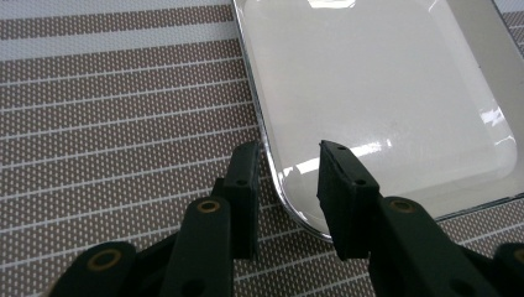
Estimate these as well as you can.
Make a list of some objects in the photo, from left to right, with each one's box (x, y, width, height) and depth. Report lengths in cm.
brown striped placemat: [0, 0, 524, 296]; 12.0 cm
white enamel tray: [235, 0, 289, 239]; 14.7 cm

